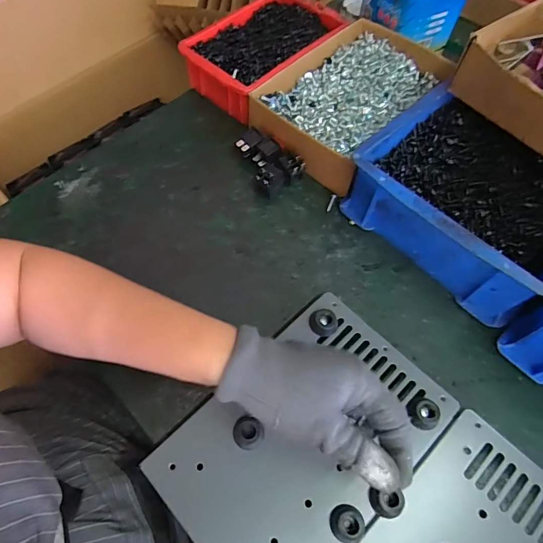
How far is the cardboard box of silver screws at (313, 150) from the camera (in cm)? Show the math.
Edge pixels: (431, 50), (315, 181)
True size ≈ 21.5 cm
Size in the image = sqrt((431 - 315)^2 + (181 - 50)^2) = 175 px
Focal length ≈ 390 px
Distance from the camera = focal length * true size / size in the image = 390 * 21.5 / 175 = 47.9 cm
